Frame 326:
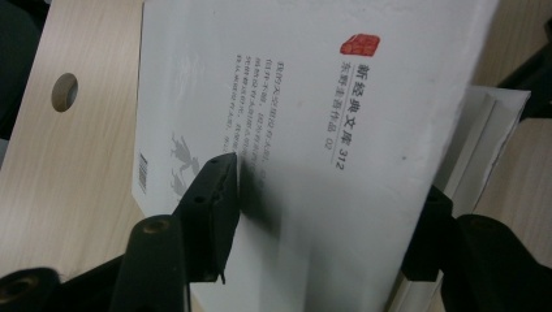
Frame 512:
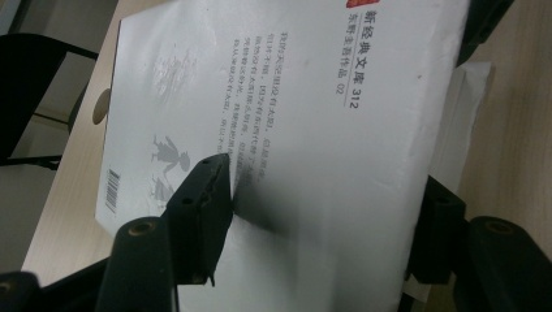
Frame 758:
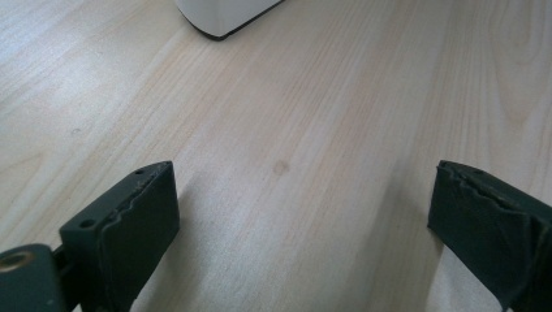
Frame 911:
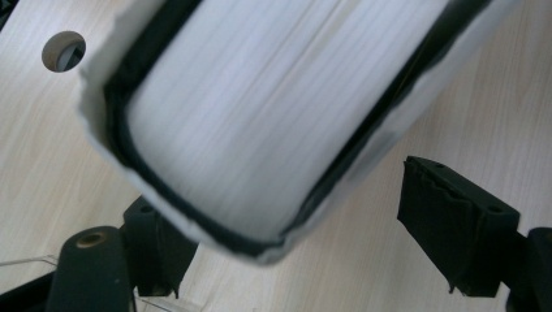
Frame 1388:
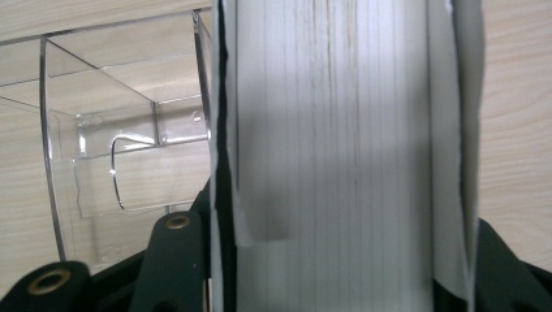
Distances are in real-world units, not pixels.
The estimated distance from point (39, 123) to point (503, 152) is 42.2 cm.
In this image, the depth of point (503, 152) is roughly 25.5 cm.
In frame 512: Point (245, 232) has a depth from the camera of 9.4 cm.
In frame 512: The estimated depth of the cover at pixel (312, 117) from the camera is 7.8 cm.
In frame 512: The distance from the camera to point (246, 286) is 9.3 cm.
